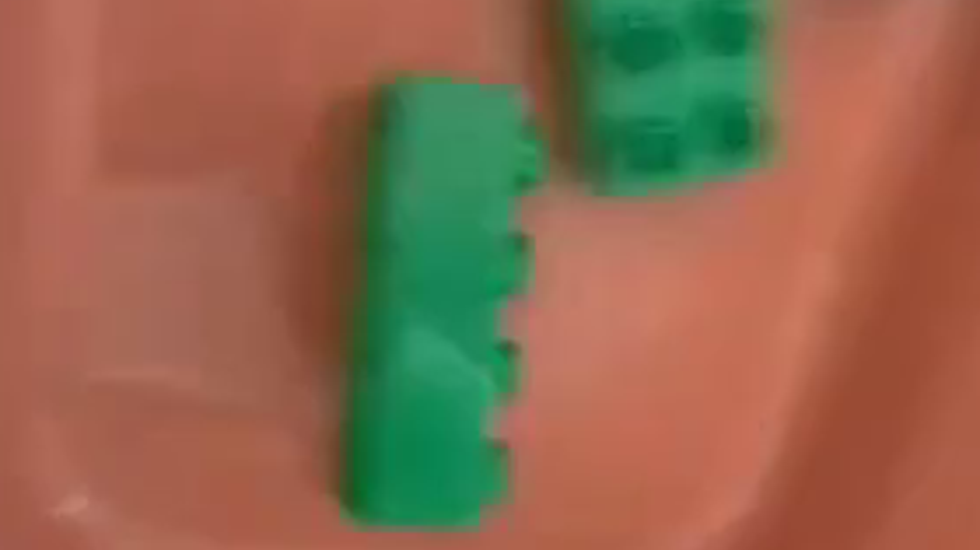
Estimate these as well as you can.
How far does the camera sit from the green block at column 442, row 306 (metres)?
0.199 m from the camera.
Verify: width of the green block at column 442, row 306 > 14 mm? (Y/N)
Y
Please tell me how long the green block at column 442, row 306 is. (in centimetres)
That's around 8.1 cm.
